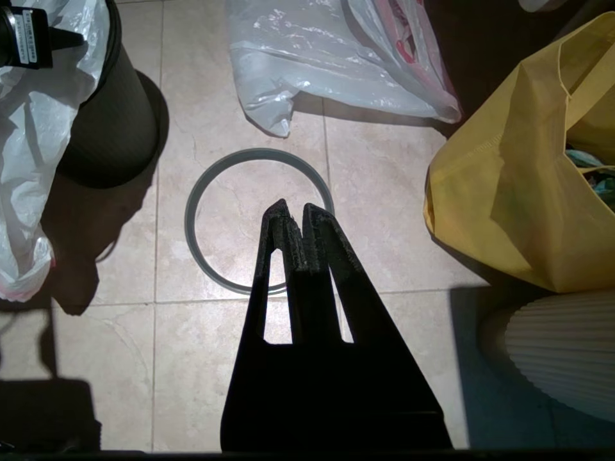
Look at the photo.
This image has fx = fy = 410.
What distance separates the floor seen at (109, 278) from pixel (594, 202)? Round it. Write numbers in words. twenty-six inches
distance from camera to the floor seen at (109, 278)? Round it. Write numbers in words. twenty-six inches
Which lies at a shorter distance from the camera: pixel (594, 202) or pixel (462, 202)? pixel (594, 202)
